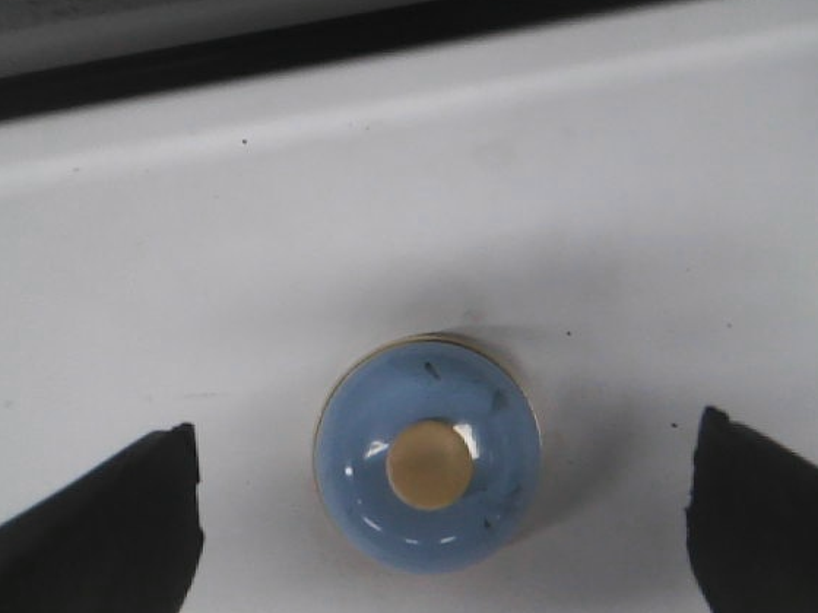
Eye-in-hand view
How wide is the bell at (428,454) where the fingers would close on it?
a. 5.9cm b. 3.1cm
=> a
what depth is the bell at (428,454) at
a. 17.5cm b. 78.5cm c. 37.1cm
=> a
